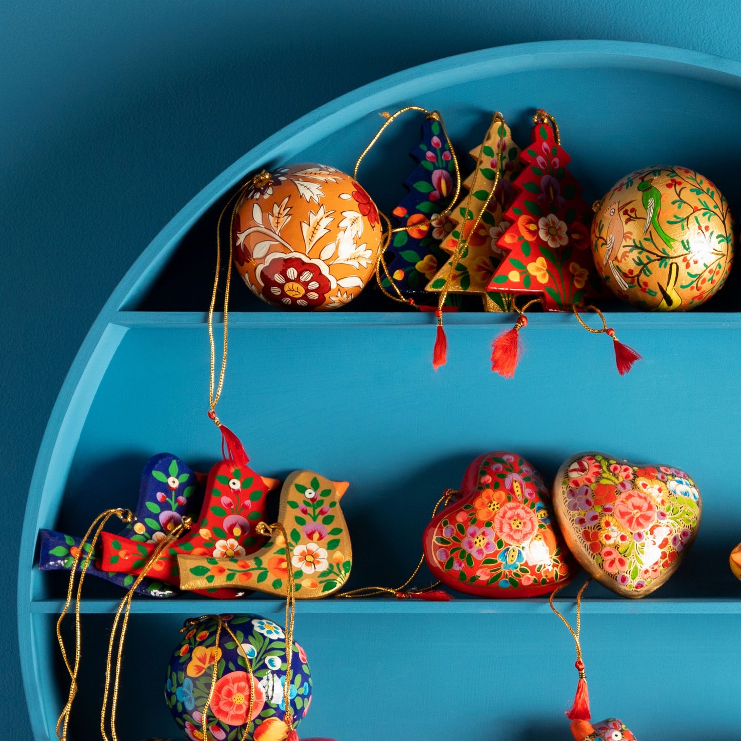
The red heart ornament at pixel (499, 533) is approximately 0.070 meters in width.
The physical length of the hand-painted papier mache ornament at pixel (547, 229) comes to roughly 0.100 meters.
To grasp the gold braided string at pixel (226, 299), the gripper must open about 0.008 meters.
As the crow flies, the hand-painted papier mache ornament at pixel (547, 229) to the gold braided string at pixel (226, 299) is 0.163 meters.
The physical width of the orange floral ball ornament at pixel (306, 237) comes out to 0.073 meters.
